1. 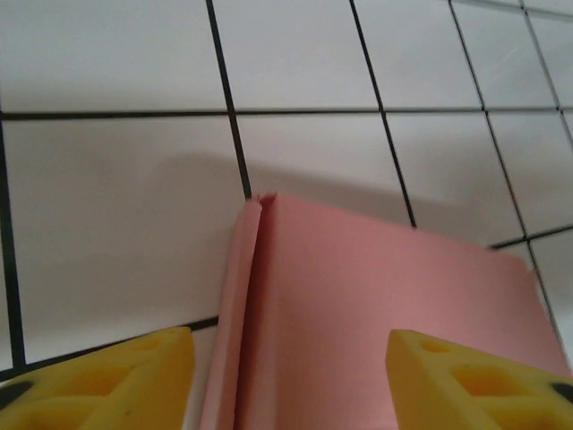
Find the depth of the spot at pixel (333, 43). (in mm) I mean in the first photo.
222 millimetres
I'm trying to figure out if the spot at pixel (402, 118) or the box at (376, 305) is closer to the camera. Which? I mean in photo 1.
The box at (376, 305)
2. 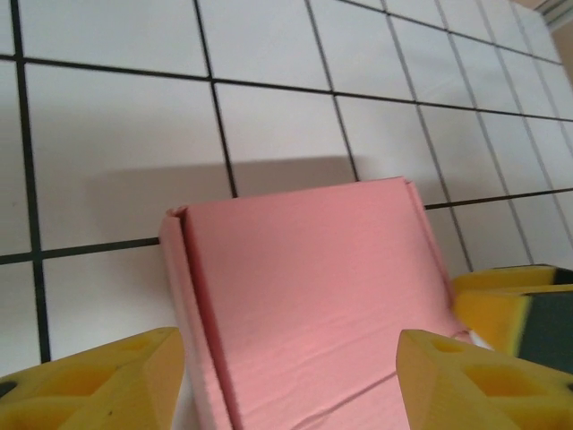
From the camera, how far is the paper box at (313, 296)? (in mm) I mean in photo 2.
169 millimetres
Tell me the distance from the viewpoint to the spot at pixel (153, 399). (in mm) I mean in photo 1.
69 millimetres
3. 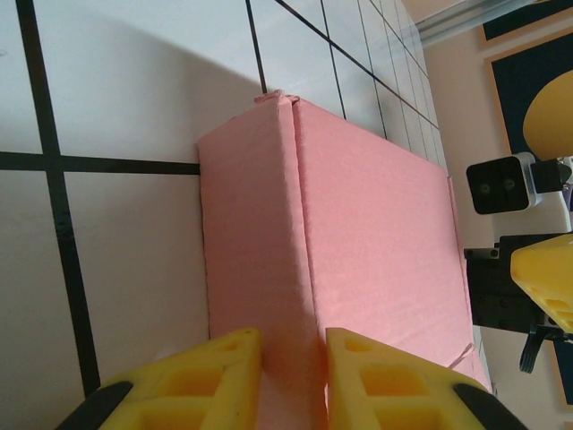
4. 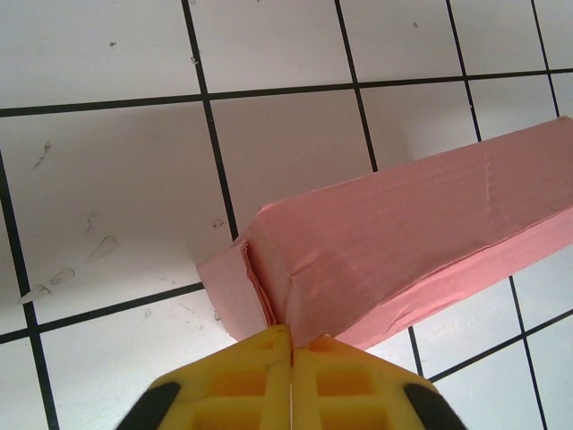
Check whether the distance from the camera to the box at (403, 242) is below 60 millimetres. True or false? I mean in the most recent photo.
False
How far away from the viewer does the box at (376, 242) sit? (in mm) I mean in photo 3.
126 millimetres
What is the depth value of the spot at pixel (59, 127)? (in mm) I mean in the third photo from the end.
175 millimetres
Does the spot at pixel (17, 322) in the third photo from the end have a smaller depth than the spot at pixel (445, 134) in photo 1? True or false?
True
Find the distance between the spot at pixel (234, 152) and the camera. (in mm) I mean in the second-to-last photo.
108 millimetres
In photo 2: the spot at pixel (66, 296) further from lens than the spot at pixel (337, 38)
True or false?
False
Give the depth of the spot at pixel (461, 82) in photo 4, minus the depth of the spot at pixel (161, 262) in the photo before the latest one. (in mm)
162 millimetres
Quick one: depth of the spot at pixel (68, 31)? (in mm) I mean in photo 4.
174 millimetres
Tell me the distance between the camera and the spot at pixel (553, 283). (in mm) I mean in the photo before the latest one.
174 millimetres
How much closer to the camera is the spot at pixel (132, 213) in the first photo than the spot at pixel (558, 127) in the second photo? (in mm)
322 millimetres
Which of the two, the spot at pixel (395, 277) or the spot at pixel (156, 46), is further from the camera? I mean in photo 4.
The spot at pixel (156, 46)
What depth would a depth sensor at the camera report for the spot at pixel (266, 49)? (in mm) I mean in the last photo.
211 millimetres
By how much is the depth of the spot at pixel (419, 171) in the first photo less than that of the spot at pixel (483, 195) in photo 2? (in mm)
115 millimetres
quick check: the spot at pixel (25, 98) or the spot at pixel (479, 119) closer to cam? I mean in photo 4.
The spot at pixel (25, 98)
